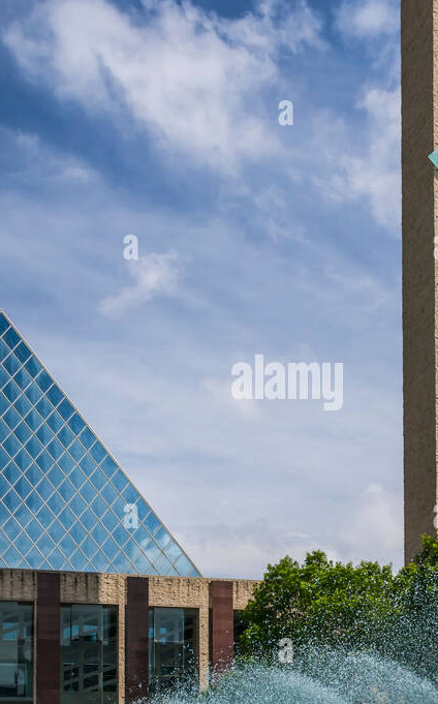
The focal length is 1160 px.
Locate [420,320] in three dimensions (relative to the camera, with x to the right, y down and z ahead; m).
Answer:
(9.48, -1.45, 54.11)

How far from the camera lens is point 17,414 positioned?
76.0 meters

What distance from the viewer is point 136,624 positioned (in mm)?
53575

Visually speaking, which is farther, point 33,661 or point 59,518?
point 59,518

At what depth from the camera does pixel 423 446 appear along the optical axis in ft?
172

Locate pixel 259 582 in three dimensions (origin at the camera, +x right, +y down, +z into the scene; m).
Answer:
(1.93, 10.99, 54.64)

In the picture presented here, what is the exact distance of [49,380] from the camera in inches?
3070

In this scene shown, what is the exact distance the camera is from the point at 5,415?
249 feet

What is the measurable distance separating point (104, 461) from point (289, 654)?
116ft

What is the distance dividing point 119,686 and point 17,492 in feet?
73.3

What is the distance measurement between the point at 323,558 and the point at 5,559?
3011 cm

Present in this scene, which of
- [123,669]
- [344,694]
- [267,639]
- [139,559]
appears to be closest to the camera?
[344,694]

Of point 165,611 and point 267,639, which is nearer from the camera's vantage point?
point 267,639

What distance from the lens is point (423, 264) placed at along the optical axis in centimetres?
5466

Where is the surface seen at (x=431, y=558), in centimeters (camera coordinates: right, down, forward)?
(703, 685, 3774)

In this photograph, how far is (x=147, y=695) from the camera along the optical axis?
2060 inches

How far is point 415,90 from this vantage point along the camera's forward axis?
2248 inches

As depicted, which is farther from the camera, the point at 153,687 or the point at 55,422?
the point at 55,422

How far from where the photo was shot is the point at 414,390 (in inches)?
2133

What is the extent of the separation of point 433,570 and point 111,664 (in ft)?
75.8

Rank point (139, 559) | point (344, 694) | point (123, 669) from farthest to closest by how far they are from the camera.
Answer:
point (139, 559) > point (123, 669) > point (344, 694)

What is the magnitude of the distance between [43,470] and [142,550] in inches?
335

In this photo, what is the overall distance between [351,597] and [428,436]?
13210 millimetres
